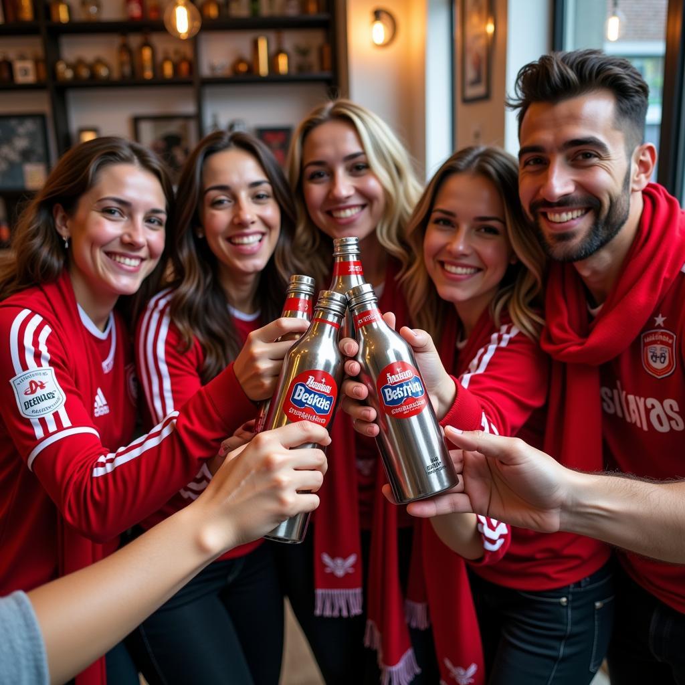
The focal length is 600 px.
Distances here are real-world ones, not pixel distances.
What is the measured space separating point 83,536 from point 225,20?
4.36m

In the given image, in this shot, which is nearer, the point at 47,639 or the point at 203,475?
the point at 47,639

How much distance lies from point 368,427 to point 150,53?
4.55 m

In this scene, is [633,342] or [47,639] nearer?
[47,639]

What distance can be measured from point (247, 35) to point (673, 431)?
4672mm

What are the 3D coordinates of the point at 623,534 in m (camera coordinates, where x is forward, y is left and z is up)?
(1.05, -0.49, -0.33)

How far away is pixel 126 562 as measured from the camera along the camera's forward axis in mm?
831

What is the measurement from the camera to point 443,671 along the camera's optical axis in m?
1.45

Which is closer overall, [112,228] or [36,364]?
[36,364]

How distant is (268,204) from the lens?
1640 mm

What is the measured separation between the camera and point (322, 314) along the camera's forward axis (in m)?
1.02

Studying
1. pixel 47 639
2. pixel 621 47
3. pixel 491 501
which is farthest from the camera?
pixel 621 47

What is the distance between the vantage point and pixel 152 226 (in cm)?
151

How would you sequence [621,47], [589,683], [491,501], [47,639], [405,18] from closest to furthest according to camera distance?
[47,639] < [491,501] < [589,683] < [621,47] < [405,18]

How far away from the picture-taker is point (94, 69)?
466cm

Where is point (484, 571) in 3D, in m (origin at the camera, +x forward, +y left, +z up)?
(1.38, -0.33, -0.53)

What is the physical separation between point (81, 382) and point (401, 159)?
1.08 m

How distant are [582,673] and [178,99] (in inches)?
189

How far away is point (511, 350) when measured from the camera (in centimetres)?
136

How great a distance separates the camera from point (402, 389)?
98cm

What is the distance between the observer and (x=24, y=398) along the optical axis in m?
1.17

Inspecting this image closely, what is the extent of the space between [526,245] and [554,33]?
2189 mm

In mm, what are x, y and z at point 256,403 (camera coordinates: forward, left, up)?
(1174, 167, -118)
